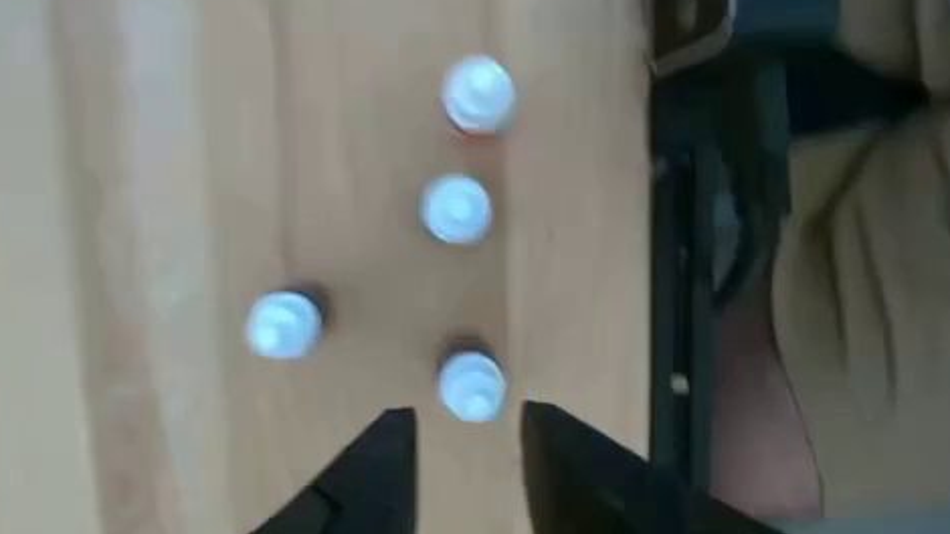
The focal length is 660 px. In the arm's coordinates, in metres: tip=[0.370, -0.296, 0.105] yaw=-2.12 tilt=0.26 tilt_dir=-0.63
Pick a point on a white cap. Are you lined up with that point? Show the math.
White cap: pixel (471, 381)
Where the gripper would land: (430, 340)
Offset right in the image: about 0.008 m
Offset up in the image: about -0.004 m
Image right, in the arm's axes = (cos(yaw), sin(yaw)) = (cos(-2.12), sin(-2.12)) = (-0.522, -0.853)
Image up, in the arm's axes = (-sin(yaw), cos(yaw)) = (0.853, -0.522)
Move = offset right * image right + offset up * image up = 0.008 * (-0.522, -0.853) + (-0.004) * (0.853, -0.522) = (-0.008, -0.005) m
Goal = tip + move = (0.370, -0.296) + (-0.008, -0.005) = (0.362, -0.301) m
Length of the move = sqrt((-0.008)^2 + (-0.005)^2) = 0.009 m
Lined up (within 0.02 m)? 0.009 < 0.02, so yes
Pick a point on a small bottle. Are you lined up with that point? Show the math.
Small bottle: pixel (476, 83)
Where the gripper would land: (430, 340)
Offset right in the image: about 0.009 m
Offset up in the image: about 0.070 m
Image right, in the arm's axes = (cos(yaw), sin(yaw)) = (cos(-2.12), sin(-2.12)) = (-0.522, -0.853)
Image up, in the arm's axes = (-sin(yaw), cos(yaw)) = (0.853, -0.522)
Move = offset right * image right + offset up * image up = 0.009 * (-0.522, -0.853) + 0.070 * (0.853, -0.522) = (0.055, -0.044) m
Goal = tip + move = (0.370, -0.296) + (0.055, -0.044) = (0.425, -0.340) m
Length of the move = sqrt(0.055^2 + (-0.044)^2) = 0.070 m
Lined up (within 0.02 m)? 0.070 >= 0.02, so no
